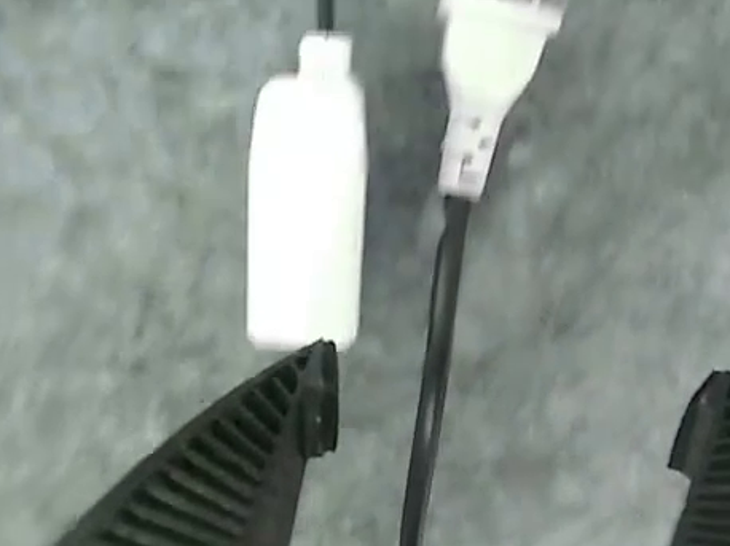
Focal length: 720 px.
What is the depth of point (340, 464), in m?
0.18
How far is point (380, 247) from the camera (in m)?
0.17
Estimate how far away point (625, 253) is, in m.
0.18
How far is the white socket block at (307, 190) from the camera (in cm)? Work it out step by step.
Real span ≈ 2.3 cm
Endpoints: (247, 189), (365, 192)
Apparent span = √((365 − 247)² + (192 − 189)²) = 118 px
Distance from the camera = focal length × real span ÷ apparent span = 720 × 2.3 ÷ 118 = 14.0 cm
